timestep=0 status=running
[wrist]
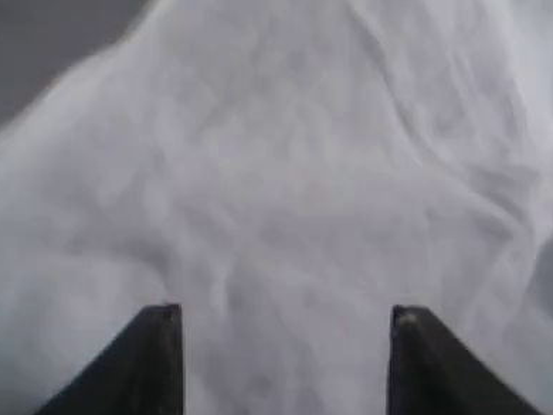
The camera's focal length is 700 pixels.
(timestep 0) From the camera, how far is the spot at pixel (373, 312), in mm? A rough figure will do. 204mm
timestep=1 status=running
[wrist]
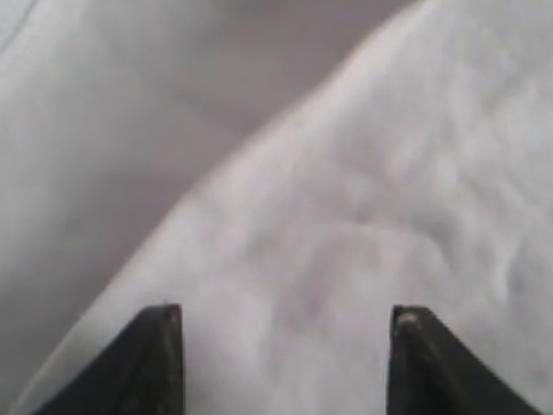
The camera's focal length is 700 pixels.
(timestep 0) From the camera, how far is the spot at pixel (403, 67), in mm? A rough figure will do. 192mm
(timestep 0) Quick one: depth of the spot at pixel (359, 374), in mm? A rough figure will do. 217mm
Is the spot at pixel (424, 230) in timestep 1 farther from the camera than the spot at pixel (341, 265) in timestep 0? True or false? false
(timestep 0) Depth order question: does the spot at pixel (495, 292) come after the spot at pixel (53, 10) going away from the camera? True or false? true
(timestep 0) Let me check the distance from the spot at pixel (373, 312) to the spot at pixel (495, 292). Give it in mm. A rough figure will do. 37mm
